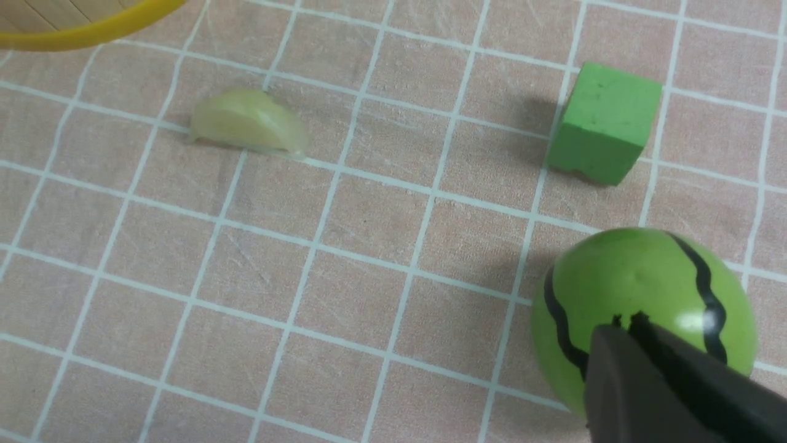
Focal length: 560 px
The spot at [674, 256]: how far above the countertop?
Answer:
70 mm
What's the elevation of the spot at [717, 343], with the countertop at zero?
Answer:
74 mm
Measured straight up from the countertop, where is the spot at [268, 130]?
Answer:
17 mm
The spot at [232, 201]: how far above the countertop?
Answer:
0 mm
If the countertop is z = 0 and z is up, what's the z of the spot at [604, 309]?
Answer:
71 mm
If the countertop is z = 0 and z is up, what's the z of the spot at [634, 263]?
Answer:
70 mm
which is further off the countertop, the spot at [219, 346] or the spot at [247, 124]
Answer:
the spot at [247, 124]
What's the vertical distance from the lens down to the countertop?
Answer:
256 mm
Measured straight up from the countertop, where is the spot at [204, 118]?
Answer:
19 mm
